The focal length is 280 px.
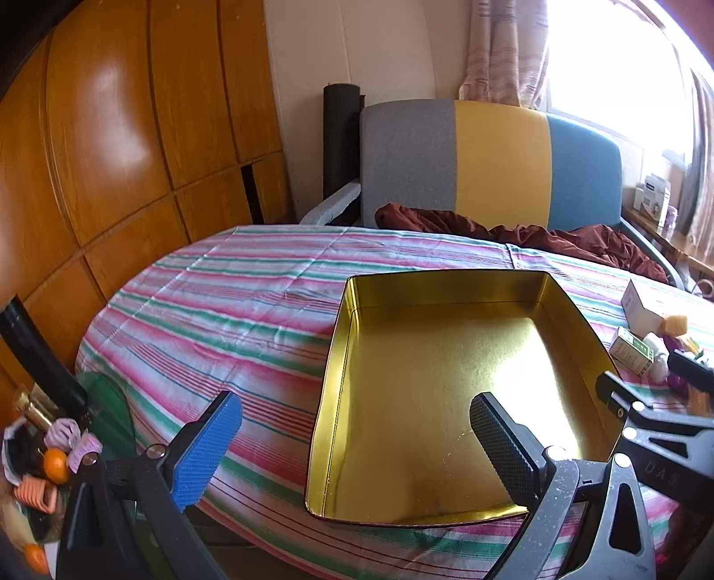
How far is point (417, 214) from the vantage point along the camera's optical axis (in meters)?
0.590

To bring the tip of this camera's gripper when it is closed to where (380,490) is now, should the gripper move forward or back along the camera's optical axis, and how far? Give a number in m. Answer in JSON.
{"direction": "forward", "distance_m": 0.032}

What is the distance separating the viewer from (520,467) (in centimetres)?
6.4

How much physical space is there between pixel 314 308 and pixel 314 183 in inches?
42.53

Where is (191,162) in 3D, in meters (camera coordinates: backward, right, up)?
(-0.782, -0.614, 0.564)

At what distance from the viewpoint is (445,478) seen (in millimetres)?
163

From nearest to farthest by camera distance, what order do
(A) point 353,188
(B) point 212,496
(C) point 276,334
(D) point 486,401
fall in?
(D) point 486,401, (B) point 212,496, (C) point 276,334, (A) point 353,188

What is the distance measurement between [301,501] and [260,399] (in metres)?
0.105

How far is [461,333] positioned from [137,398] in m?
0.379

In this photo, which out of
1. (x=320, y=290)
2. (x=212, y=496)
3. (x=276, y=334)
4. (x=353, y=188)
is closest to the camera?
(x=212, y=496)

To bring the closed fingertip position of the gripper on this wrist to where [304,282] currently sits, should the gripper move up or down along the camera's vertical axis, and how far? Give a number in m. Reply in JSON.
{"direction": "up", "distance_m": 0.078}

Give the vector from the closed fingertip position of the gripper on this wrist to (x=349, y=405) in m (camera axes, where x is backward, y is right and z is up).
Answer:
(-0.093, -0.004, -0.044)

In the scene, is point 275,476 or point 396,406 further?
point 396,406

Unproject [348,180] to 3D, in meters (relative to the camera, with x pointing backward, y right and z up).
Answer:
(-0.974, -0.026, 0.507)

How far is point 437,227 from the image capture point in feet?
1.812

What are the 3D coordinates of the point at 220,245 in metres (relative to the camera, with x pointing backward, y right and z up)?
(-0.555, -0.304, 0.150)

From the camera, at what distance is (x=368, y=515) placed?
0.148 metres

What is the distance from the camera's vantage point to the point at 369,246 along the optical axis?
0.458 m

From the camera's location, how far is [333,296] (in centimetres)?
35.2

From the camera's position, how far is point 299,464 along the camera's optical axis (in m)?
0.185

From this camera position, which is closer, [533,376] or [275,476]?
[275,476]

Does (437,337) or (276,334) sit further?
(276,334)

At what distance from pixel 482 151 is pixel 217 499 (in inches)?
43.25

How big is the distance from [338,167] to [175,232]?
65.3cm

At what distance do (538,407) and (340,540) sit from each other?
0.637 feet

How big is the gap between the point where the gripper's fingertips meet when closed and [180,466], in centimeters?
8.8

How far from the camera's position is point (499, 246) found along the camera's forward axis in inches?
16.92
